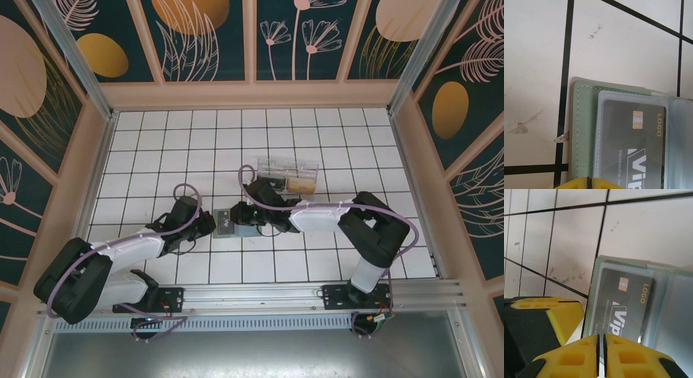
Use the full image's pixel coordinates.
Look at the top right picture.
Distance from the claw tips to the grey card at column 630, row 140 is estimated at 40 mm.
